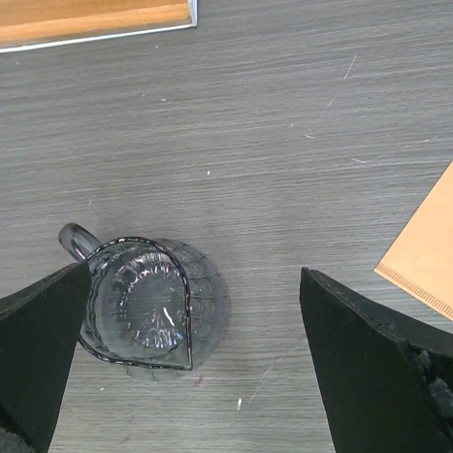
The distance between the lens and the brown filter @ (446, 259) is 30 cm.
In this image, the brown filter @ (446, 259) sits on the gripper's right.
